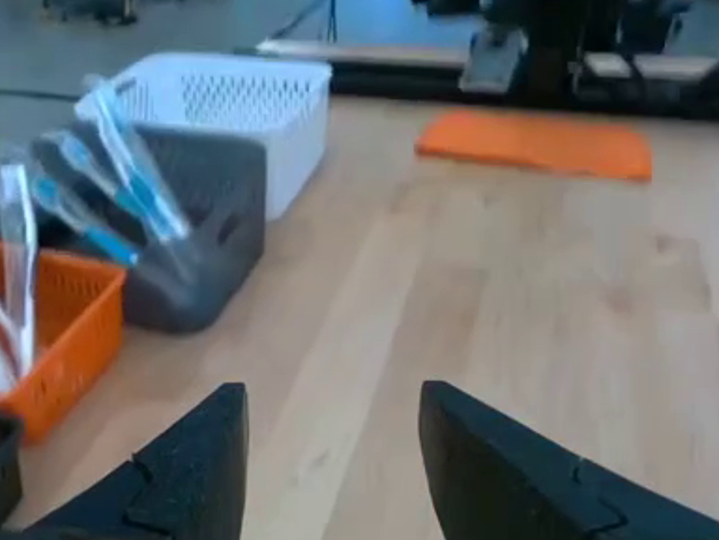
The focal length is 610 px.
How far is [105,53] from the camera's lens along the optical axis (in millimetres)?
3519

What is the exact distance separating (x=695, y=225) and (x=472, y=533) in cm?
47.8

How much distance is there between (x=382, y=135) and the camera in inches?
24.74

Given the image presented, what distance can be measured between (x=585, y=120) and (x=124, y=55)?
3.429m

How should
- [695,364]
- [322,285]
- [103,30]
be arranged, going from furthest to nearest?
[103,30] → [322,285] → [695,364]

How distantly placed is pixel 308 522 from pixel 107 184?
0.989 ft

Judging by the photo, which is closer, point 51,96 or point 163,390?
point 163,390

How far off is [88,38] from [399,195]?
397.2 cm

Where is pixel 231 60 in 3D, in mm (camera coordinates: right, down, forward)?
(-123, -198, 572)

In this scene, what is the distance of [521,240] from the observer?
48.1 cm

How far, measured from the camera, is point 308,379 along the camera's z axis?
36.4 centimetres

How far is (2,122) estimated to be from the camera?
2795mm

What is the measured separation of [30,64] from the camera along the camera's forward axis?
3435mm

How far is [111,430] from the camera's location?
1.076ft

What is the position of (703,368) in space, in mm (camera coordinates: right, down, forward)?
(196, 57, 376)

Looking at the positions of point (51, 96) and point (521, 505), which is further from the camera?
point (51, 96)

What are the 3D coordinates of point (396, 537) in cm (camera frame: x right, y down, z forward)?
(1.7, 12.6, 28.5)

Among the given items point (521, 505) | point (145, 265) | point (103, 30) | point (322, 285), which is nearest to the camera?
point (521, 505)

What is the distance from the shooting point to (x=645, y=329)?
404 mm

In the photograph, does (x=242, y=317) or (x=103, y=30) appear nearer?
(x=242, y=317)

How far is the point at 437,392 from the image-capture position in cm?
10.2

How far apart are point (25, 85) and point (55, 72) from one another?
21.1 cm

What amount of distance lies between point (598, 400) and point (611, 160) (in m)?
0.293
